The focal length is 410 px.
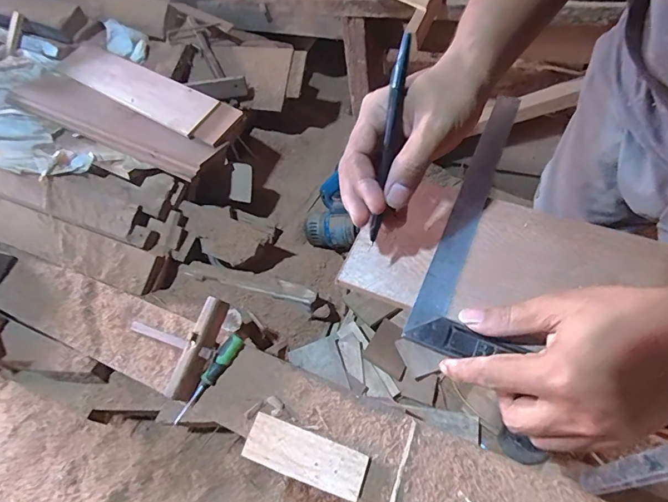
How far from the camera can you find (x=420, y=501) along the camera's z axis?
0.668 metres

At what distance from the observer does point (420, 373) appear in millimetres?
1047

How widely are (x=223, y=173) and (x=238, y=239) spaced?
0.617ft

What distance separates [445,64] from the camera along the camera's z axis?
0.310 metres

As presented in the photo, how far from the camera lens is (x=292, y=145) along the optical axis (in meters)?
1.346

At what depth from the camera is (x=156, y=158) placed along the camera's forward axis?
3.377ft

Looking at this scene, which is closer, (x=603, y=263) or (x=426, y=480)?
(x=603, y=263)

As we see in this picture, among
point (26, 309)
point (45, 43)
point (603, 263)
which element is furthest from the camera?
point (45, 43)

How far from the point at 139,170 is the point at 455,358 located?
98.1cm

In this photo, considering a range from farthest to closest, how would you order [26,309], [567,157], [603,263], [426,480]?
[26,309] > [426,480] > [567,157] > [603,263]

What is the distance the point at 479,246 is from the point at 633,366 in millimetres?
146

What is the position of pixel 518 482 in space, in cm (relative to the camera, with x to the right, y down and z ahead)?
(28.9, 35.9, 65.7)

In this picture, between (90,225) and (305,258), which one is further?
(305,258)

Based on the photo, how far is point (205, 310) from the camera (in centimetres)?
81.6

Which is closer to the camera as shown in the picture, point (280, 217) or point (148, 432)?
point (148, 432)

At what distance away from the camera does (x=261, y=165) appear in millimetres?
1299

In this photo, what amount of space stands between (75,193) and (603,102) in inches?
44.19

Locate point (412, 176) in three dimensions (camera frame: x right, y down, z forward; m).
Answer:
(0.058, -0.055, 0.296)

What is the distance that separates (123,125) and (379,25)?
2.341ft

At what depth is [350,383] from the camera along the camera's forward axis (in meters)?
1.017

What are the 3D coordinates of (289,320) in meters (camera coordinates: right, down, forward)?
(-0.115, 0.178, 1.082)

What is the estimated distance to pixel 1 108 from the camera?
1075mm

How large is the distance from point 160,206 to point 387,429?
2.416 ft
